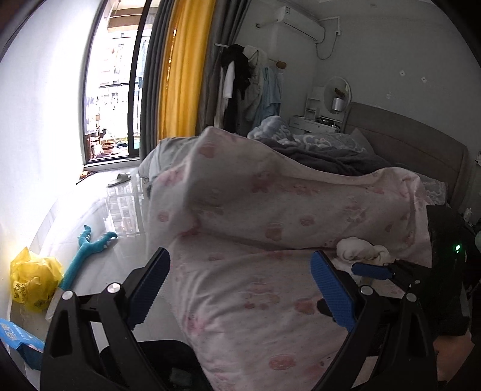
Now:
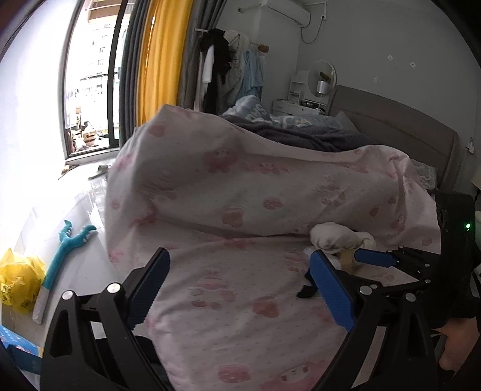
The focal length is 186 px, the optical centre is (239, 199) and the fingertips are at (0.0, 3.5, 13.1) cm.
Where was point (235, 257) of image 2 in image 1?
[275, 266]
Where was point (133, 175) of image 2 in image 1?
[186, 192]
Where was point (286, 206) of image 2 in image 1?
[318, 223]
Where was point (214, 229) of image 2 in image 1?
[256, 242]
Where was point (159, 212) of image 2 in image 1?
[203, 225]
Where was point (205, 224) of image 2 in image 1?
[249, 237]
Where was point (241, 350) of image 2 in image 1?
[288, 342]
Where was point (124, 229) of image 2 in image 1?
[169, 240]
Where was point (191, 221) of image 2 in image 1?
[236, 235]
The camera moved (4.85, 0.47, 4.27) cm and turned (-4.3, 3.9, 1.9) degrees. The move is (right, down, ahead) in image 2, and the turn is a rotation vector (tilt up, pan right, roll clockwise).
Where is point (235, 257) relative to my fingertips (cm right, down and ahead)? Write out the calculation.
In image 1: (275, 266)
Lens distortion: too large to triangulate
Depth: about 24.8 cm
Right of the camera: about -0.6 cm
Down from the camera: about 8.0 cm
From the fingertips = (right, down, depth) - fingertips = (-0.6, 8.0, 24.8) - (0.0, 3.5, 13.1) = (-0.6, 4.5, 11.7) cm
Between the fingers? no
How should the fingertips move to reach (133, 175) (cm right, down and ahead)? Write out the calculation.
In image 1: (186, 192)
Lens distortion: too large to triangulate
Depth: about 23.5 cm
Right of the camera: about -15.2 cm
Down from the camera: about -3.5 cm
From the fingertips = (right, down, depth) - fingertips = (-15.2, -3.5, 23.5) - (0.0, 3.5, 13.1) = (-15.2, -7.0, 10.4) cm
Between the fingers? no
